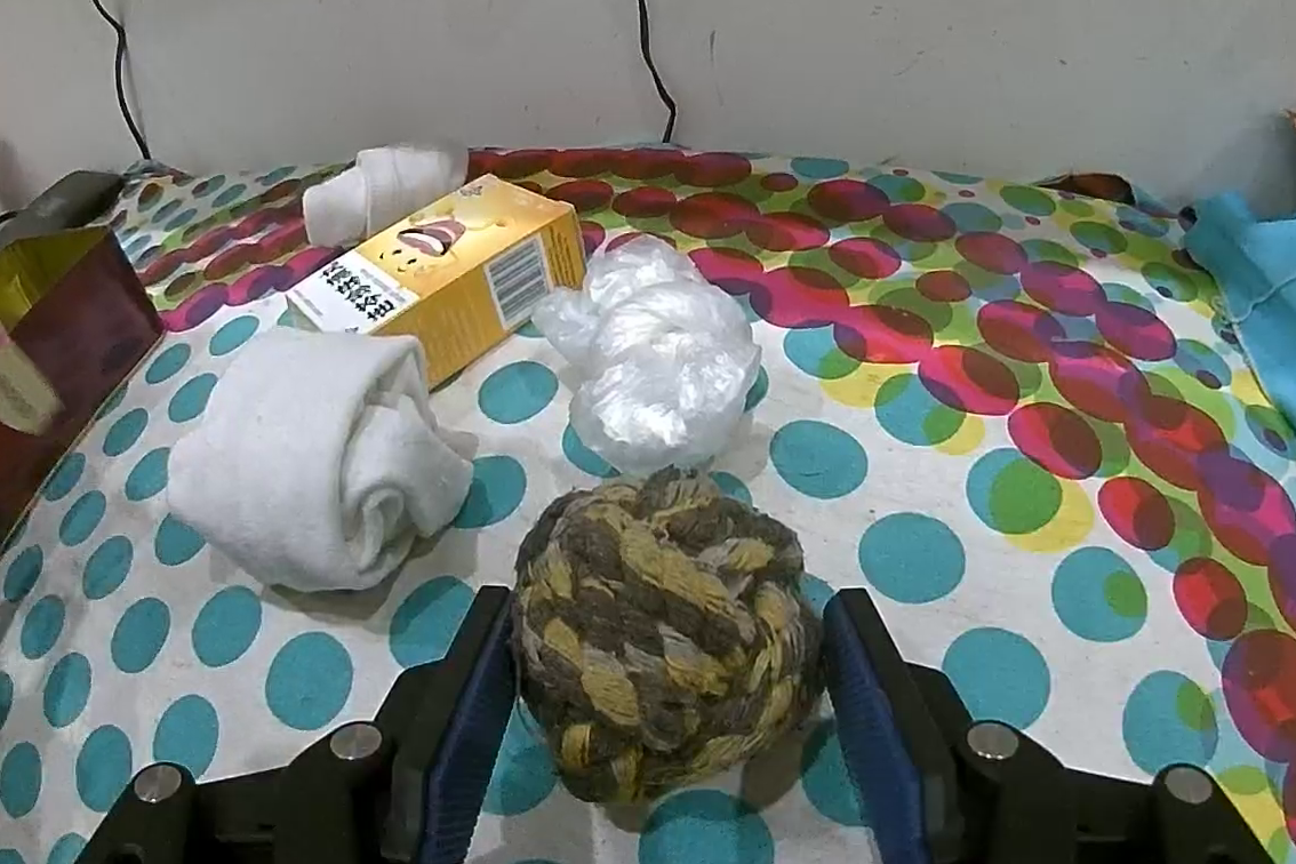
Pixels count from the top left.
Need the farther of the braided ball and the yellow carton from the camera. The yellow carton lies farther out.
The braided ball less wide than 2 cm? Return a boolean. False
